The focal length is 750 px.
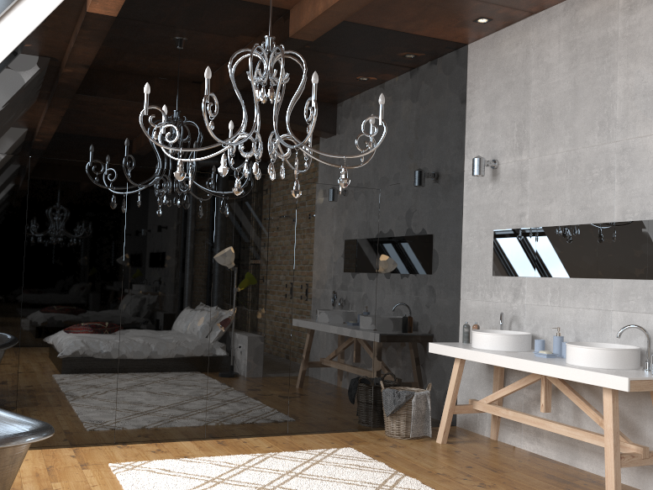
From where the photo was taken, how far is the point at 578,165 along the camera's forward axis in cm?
531

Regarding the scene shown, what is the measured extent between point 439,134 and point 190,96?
2.20 m

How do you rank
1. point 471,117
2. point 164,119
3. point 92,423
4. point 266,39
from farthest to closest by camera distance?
point 471,117 > point 92,423 > point 266,39 > point 164,119

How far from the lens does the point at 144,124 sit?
5.42m

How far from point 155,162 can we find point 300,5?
1.65m

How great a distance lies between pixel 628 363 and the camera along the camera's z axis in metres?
4.48

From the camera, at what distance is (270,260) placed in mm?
5806

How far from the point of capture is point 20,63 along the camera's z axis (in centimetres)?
508

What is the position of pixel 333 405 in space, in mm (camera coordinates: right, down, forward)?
(54, 1294, 6003)

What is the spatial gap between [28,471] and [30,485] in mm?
319

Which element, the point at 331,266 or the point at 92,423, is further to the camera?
the point at 331,266

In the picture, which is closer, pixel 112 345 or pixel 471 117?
pixel 112 345

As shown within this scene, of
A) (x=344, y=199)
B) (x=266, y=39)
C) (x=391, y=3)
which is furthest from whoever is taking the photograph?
(x=344, y=199)

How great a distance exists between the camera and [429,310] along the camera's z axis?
6.40m

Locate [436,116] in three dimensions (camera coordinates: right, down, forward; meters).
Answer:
(0.96, -1.12, 6.48)

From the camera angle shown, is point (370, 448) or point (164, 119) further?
point (370, 448)

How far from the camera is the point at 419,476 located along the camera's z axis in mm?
4762

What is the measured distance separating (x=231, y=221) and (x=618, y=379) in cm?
295

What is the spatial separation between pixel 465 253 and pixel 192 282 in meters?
2.42

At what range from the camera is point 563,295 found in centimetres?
538

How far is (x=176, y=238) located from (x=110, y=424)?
55.6 inches

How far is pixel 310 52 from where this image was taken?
19.7 feet

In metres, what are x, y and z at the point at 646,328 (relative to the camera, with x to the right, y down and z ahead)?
(2.01, 0.52, 4.70)
